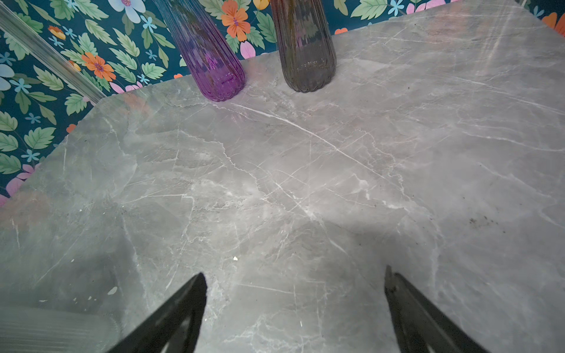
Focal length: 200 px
Alignment to the vase located at <212, 63>, two components please: lateral and vertical. Use centimetres. No need to be exact. left by 16 and up by 9
Along the tool's pointing axis, how far past the tip is the vase located at <212, 63>? Use centimetres. No need to be exact. Just the number. 37
